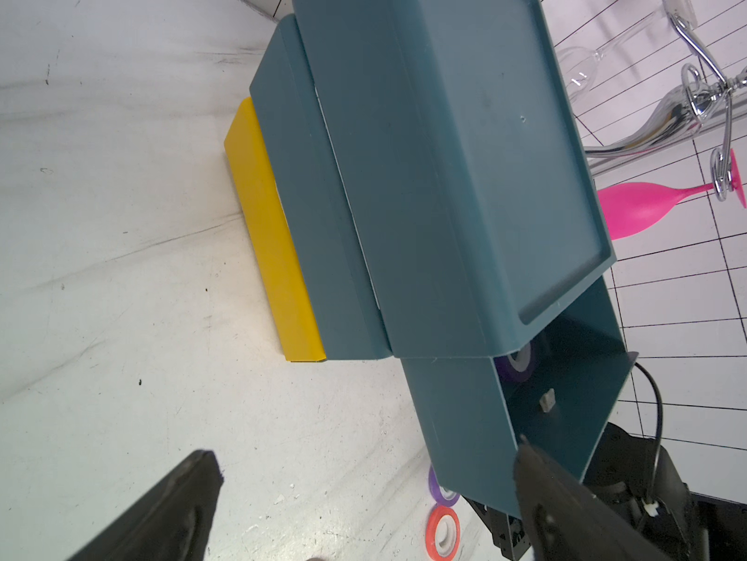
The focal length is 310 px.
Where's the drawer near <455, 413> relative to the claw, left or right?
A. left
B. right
B
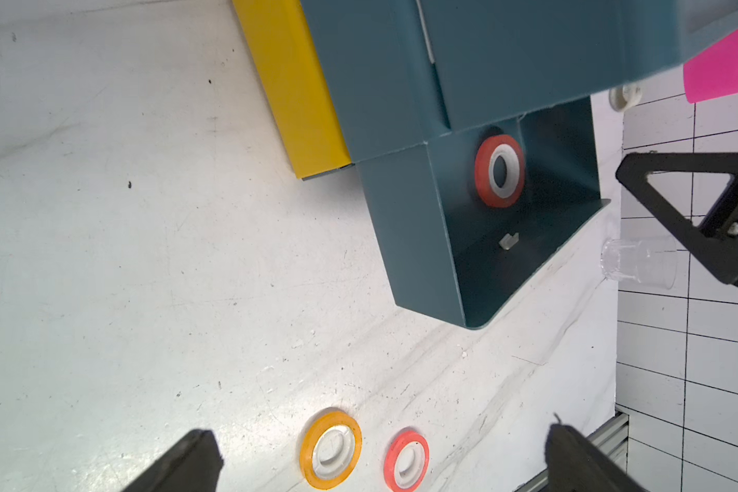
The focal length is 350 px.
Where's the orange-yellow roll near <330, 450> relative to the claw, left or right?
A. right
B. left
B
